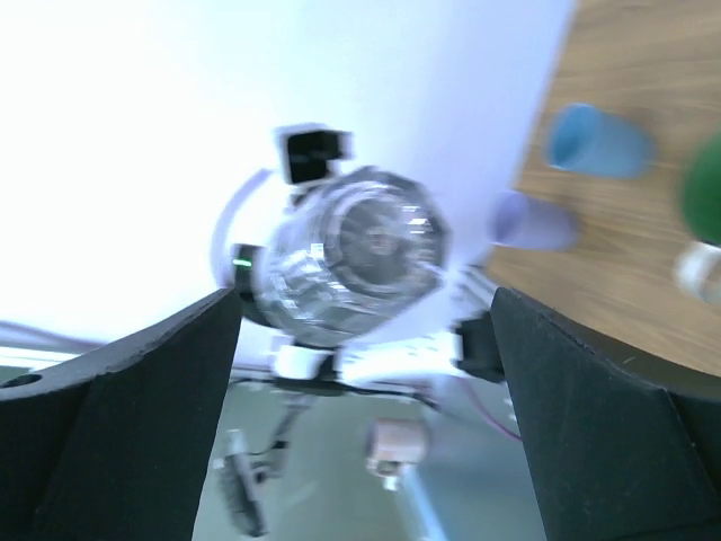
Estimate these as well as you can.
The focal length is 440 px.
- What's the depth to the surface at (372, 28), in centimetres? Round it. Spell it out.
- Seventy-two centimetres
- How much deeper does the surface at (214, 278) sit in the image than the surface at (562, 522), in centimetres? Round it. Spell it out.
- Seventy centimetres
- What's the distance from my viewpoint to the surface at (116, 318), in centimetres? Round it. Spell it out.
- Seventy-nine centimetres
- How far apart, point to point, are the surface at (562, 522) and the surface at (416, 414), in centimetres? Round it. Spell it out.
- Ninety-nine centimetres
